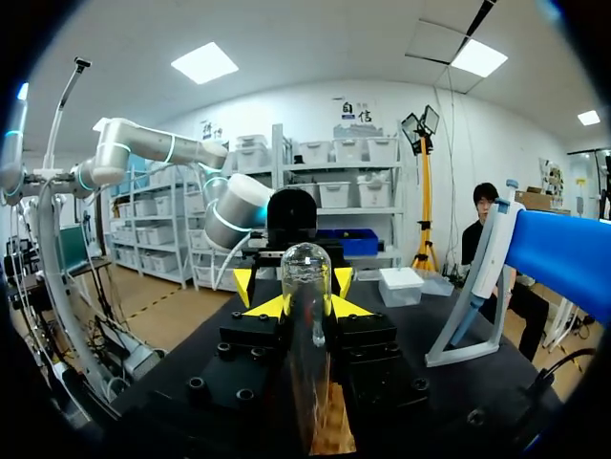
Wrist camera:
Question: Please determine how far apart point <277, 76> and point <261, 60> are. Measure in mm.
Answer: 371 mm

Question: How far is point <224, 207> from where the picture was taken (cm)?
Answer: 40.4 cm

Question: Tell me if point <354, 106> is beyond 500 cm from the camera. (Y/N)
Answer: N

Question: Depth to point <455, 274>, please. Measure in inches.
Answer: 80.7 in

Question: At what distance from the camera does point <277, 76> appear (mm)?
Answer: 2008 mm

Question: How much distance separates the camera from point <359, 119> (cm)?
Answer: 214.1 cm

